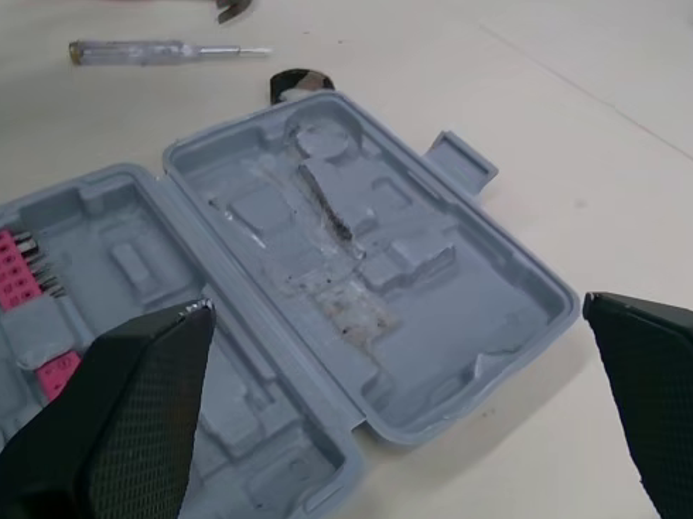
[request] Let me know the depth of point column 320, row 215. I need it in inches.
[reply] Around 11.5 in
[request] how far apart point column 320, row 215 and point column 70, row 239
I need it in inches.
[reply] Around 4.8 in
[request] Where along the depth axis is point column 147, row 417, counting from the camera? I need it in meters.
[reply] Around 0.072 m
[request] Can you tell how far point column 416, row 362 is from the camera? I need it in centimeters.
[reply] Around 24.1 cm
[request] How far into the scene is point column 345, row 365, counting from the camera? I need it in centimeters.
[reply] Around 22.8 cm
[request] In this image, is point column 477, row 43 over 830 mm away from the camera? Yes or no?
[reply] No
